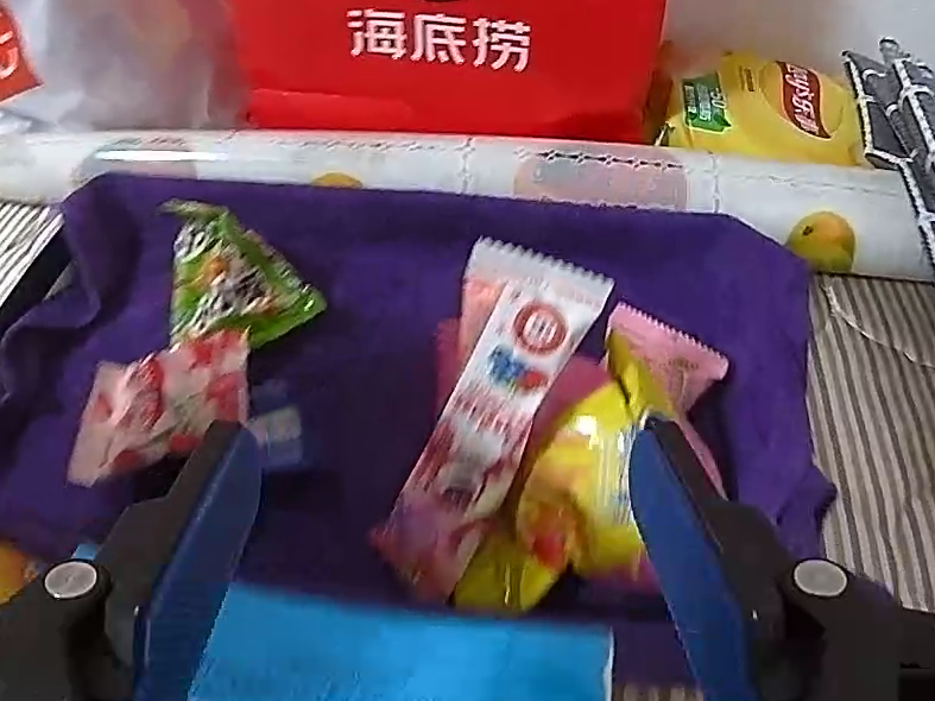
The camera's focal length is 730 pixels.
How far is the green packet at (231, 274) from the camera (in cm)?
33.0
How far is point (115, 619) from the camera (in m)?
0.068
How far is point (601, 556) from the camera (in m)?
0.196
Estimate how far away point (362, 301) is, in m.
0.333
